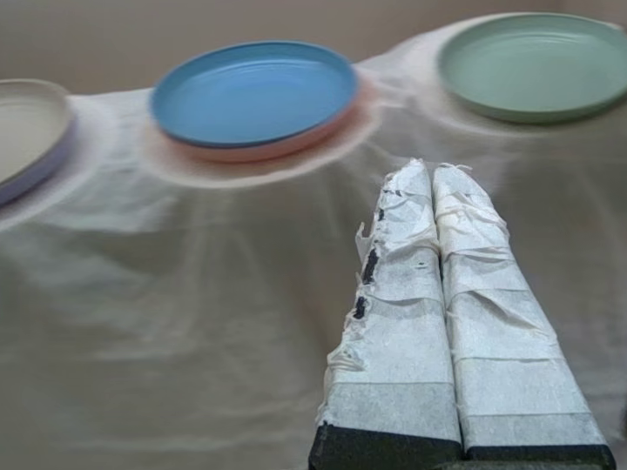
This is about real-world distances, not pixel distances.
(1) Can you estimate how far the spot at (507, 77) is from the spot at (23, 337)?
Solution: As the crow flies, the spot at (23, 337) to the spot at (507, 77) is 0.481 meters.
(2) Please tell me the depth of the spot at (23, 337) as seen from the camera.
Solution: The range from the camera to the spot at (23, 337) is 0.466 meters.
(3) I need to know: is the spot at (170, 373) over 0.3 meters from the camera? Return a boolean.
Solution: True
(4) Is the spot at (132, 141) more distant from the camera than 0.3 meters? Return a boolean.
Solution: True
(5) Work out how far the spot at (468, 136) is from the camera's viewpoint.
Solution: From the viewpoint of this photo, the spot at (468, 136) is 0.487 meters away.
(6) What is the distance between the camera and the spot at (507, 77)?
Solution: From the lens, the spot at (507, 77) is about 0.541 meters away.
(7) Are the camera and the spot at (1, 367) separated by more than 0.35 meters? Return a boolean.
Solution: True
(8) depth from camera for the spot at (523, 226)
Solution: The camera sees the spot at (523, 226) at a depth of 0.480 meters.
